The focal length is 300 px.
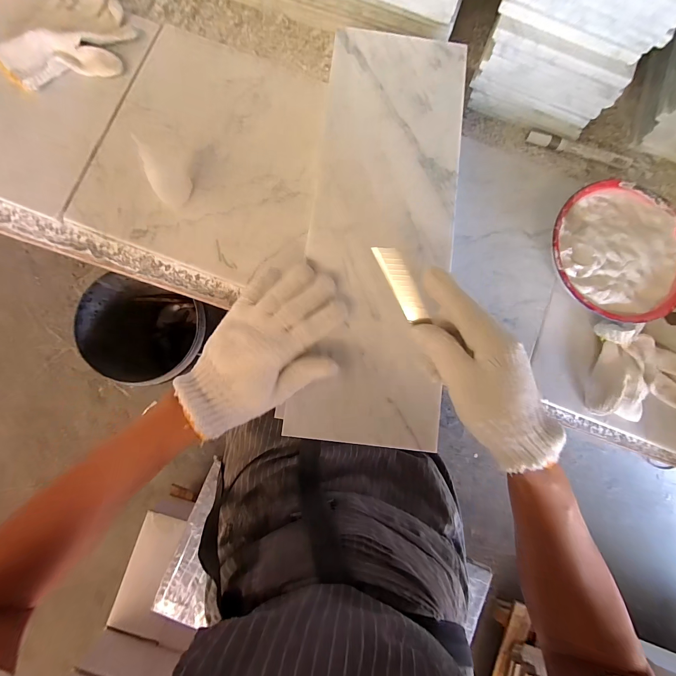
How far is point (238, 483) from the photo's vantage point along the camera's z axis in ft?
1.342

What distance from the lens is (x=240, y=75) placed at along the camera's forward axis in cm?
41.0

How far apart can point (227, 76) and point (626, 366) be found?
24.69 inches

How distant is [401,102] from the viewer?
0.333 m

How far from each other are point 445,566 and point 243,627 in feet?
0.878

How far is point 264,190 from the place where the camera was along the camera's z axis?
0.394 meters

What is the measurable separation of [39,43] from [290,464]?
2.060 feet

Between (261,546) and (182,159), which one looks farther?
(182,159)

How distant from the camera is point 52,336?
1172 millimetres

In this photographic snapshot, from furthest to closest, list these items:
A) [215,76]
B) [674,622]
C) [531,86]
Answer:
1. [674,622]
2. [215,76]
3. [531,86]

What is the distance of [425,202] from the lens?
1.059ft

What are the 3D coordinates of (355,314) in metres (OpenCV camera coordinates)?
(0.017, -0.024, 0.304)

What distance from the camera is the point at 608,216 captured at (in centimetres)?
36.3

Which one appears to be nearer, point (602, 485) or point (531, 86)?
point (531, 86)

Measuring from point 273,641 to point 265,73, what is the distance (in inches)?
23.77

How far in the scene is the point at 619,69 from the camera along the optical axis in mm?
317

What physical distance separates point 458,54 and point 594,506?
166.6 centimetres

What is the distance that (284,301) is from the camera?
283 millimetres

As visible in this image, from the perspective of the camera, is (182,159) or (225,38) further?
(225,38)

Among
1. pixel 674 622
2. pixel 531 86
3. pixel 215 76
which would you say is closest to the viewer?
pixel 531 86

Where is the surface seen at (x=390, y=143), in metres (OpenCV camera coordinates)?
(0.057, -0.212, 0.328)

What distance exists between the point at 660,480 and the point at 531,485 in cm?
138.6

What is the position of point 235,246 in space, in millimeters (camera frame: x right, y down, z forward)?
(-130, -117, 381)
